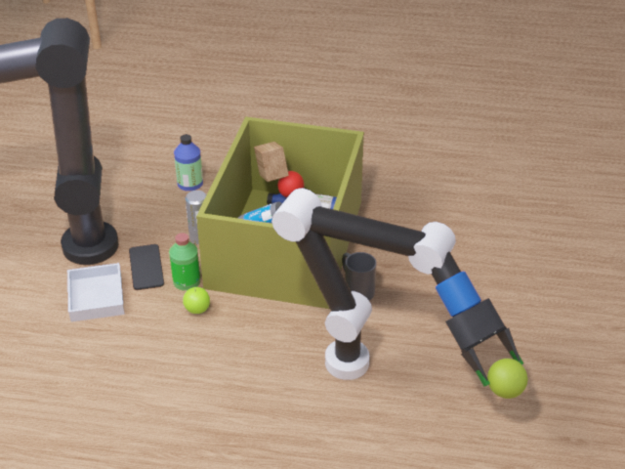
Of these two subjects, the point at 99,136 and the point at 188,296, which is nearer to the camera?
the point at 188,296

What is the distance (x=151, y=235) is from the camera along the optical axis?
2.46 m

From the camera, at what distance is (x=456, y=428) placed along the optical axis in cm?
200.8

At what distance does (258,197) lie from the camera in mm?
2574

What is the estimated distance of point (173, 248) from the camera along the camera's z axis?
7.421 feet

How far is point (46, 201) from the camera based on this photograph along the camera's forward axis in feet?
8.42

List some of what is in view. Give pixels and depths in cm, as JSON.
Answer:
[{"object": "mug", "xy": [360, 273], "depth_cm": 222.3}, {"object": "bottle", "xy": [185, 263], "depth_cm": 225.8}]

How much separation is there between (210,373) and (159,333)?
0.17 metres

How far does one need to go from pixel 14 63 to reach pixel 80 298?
0.56 metres

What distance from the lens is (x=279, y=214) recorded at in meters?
1.90

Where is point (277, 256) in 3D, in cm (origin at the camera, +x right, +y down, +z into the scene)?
(-7.7, 4.9, 219.7)

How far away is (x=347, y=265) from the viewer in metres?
2.24

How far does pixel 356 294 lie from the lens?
2044 mm

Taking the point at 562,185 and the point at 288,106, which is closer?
the point at 562,185

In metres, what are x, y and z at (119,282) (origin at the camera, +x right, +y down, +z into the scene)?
(-0.444, 0.111, 2.286)

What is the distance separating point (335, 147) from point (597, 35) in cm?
123.7

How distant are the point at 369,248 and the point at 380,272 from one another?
8.7cm
